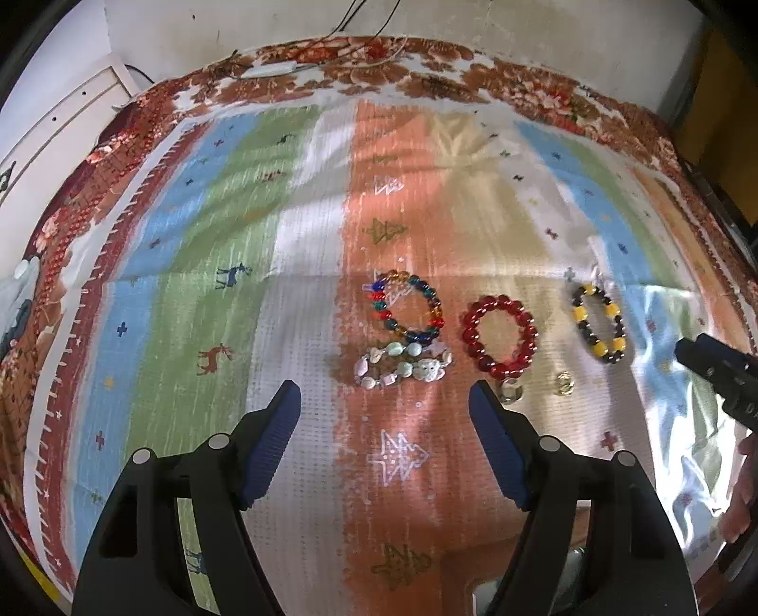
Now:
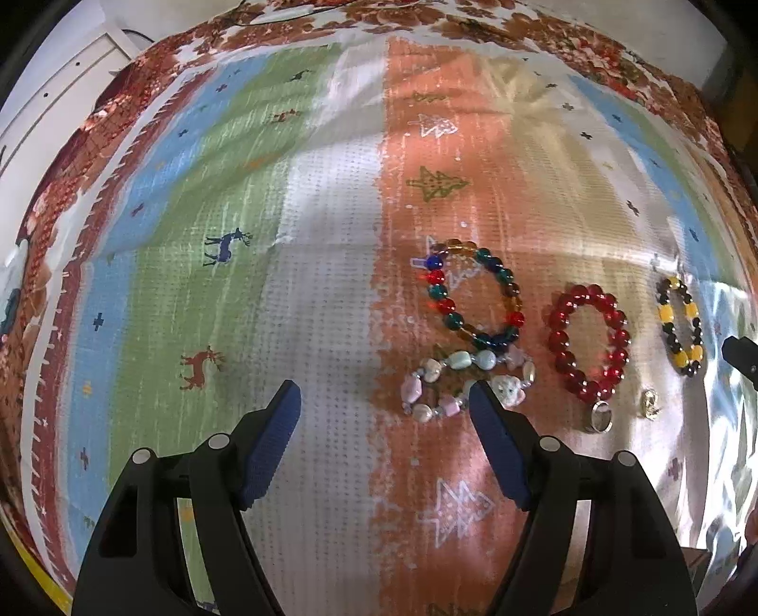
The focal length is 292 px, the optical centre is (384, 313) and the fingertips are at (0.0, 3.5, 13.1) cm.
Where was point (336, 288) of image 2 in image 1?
[310, 305]
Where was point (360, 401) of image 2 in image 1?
[327, 377]
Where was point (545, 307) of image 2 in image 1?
[462, 313]
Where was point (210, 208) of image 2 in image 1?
[220, 247]
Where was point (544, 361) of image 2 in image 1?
[461, 350]
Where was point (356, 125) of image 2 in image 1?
[327, 185]
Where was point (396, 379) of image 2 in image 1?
[351, 362]
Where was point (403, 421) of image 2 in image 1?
[356, 390]
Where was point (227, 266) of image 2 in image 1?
[234, 289]
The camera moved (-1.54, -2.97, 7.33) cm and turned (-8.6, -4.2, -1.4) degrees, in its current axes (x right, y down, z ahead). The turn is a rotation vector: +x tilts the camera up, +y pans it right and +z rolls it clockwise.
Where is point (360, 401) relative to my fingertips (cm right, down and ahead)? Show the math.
Same point in image 1: (327, 377)
Lens distortion: small
Corrected for the turn = (327, 377) rotated by (8.6, 4.2, 1.4) degrees = (349, 331)
Disparity in y = 331 - 401 = -70 px
Pixels from centre = 331 - 313 = 18 px
Depth = (focal length * move down - pixels from centre * move ahead) / disparity = (292 * (-2.97) - 18 * 7.33) / (-70) = (-867.24 - 131.94) / (-70) = -999.18 / (-70) = 14.3 cm
Right of the camera: about -1.2 cm
Down from the camera: about 4.5 cm
From the fingertips = (right, down, depth) - fingertips = (-1.2, 4.5, 14.3) - (0.0, 3.5, 13.1) = (-1.2, 1.0, 1.2) cm
Would closing now pinch that exact spot? maybe
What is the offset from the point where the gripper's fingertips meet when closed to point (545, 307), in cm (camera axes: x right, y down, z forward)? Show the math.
Same point in image 1: (462, 313)
Lens distortion: too large to triangulate
Estimated depth: about 15.7 cm
Right of the camera: about 9.8 cm
Down from the camera: about -0.4 cm
From the fingertips = (right, down, depth) - fingertips = (9.8, -0.4, 15.7) - (0.0, 3.5, 13.1) = (9.8, -3.9, 2.6) cm
Would closing now pinch that exact spot? no
